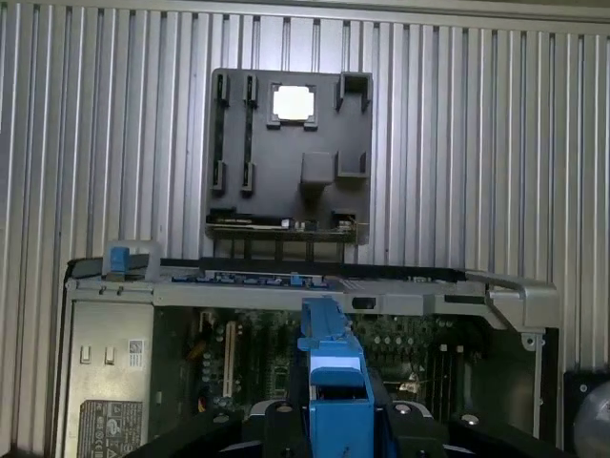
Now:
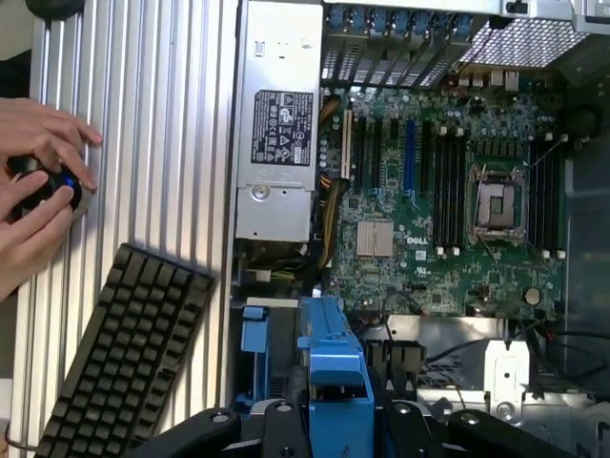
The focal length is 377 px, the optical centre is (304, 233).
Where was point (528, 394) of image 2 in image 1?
out of view
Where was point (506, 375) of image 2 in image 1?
out of view
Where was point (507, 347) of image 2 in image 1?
out of view
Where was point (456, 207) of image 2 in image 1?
hidden
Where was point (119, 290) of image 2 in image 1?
out of view
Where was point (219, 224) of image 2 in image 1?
hidden
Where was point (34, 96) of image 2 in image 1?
out of view
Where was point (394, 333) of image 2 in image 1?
out of view
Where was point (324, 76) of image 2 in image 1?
hidden
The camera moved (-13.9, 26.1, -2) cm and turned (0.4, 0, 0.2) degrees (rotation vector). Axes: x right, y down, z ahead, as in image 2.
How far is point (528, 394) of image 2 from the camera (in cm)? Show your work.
Match in image 1: out of view, so can't triangulate
Depth: about 39.1 cm
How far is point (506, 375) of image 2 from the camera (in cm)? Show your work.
Match in image 1: out of view, so can't triangulate
Depth: about 39.2 cm
